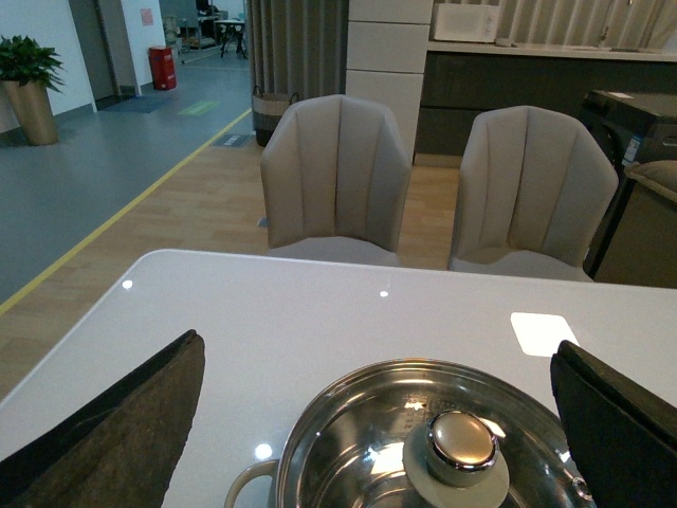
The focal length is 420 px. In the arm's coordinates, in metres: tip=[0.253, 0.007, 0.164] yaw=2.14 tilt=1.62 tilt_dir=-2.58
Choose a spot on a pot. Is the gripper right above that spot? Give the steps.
Pot: at (318, 434)
Spot straight below the gripper: below the image
Error right in the image ≈ -0.015 m
Error up in the image ≈ 0.156 m
Image right, in the arm's axes = (cos(yaw), sin(yaw)) = (cos(2.14), sin(2.14)) = (-0.539, 0.842)
Image up, in the arm's axes = (-sin(yaw), cos(yaw)) = (-0.842, -0.539)
Move = error right × image right + error up × image up = -0.015 × (-0.539, 0.842) + 0.156 × (-0.842, -0.539) = (-0.123, -0.097) m
Target = tip + move = (0.253, 0.007) + (-0.123, -0.097) = (0.130, -0.090) m
Distance to move = √((-0.123)² + (-0.097)²) = 0.157 m
Lined up (within 0.02 m)? 0.157 ≥ 0.02, so no
